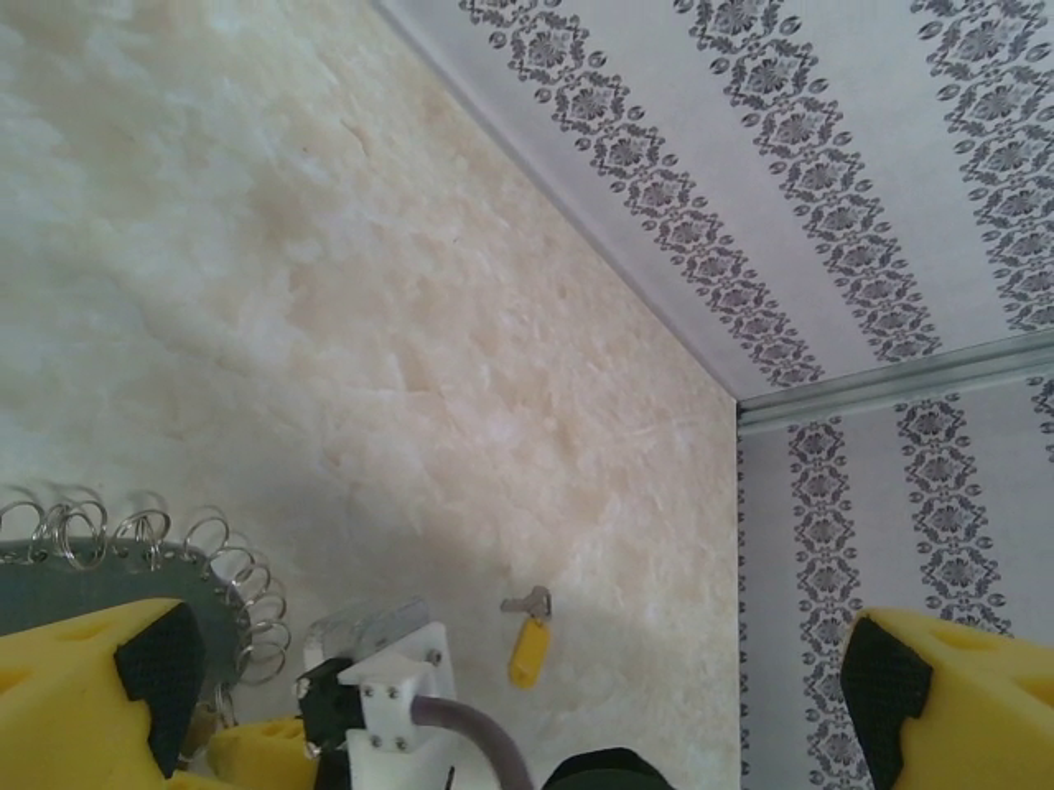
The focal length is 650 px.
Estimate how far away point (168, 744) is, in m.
0.09
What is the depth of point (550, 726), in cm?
44.8
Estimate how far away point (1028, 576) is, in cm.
63.8
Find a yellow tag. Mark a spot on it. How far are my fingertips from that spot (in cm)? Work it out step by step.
Where the fingertips would meet: pixel (521, 636), depth ≈ 9.4 cm
Yellow tag: pixel (532, 645), depth ≈ 44.5 cm
Ahead = object depth - fingertip depth = 44.5 - 9.4 = 35.1 cm
Right of the fingertips ≈ 1.1 cm
Down from the fingertips ≈ 13.5 cm
Total distance = √(ahead² + right² + down²) = √(35.1² + 1.1² + 13.5²) = 37.6 cm
